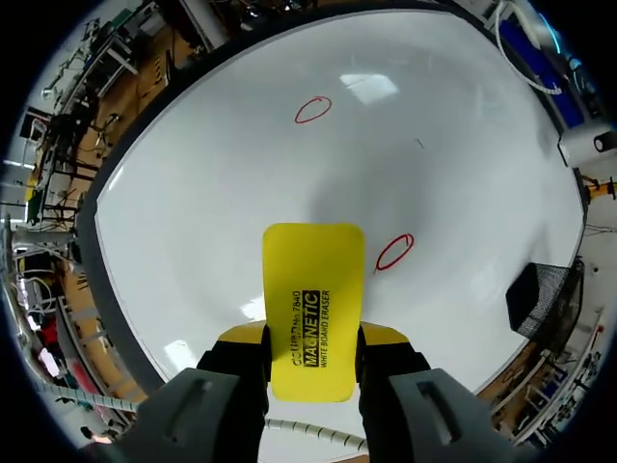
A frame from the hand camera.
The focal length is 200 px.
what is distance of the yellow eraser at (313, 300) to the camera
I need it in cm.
Approx. 8.8 cm
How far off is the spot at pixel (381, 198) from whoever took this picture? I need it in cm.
Approx. 16.6 cm
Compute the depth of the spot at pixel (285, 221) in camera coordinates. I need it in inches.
Approx. 6.8 in
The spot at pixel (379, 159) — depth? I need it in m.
Approx. 0.166 m
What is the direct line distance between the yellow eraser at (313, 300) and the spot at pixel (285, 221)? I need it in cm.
Approx. 9.7 cm
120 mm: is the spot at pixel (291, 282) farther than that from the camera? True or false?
False
